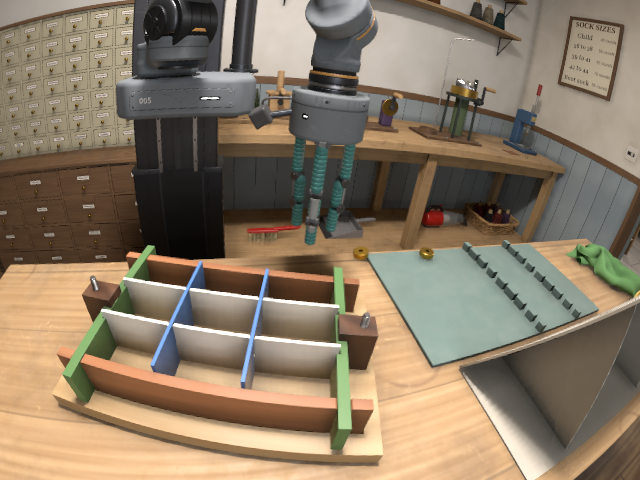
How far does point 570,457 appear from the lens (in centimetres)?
27.5

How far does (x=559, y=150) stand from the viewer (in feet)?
5.920

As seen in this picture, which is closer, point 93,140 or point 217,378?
point 217,378

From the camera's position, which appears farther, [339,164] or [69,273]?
[339,164]

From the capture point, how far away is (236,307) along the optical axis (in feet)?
1.240

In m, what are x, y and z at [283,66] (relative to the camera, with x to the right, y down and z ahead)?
(-0.199, -0.945, 1.632)

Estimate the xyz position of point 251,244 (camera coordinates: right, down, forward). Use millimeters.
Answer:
(-350, 23, 1670)

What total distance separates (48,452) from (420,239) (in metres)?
1.942

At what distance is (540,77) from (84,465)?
2841mm

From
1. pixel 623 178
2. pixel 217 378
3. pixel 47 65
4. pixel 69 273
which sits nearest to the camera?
pixel 217 378

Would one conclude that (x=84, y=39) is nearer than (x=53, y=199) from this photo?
Yes

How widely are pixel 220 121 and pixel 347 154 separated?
1.068m

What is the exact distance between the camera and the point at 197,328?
319 mm

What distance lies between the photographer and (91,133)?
1.338m

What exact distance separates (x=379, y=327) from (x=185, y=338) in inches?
10.75

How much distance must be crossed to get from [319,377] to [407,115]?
1948 millimetres

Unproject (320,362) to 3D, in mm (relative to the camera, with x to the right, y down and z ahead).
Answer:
(1, 131, 339)

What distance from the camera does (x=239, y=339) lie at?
322mm

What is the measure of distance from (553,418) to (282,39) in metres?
1.866

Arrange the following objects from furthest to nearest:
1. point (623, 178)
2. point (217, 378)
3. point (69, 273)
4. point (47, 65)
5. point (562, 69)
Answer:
point (562, 69) → point (623, 178) → point (47, 65) → point (69, 273) → point (217, 378)

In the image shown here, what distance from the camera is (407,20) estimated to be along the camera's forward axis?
5.309 ft

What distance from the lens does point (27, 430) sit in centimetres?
22.8

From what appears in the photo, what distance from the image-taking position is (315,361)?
0.338 meters
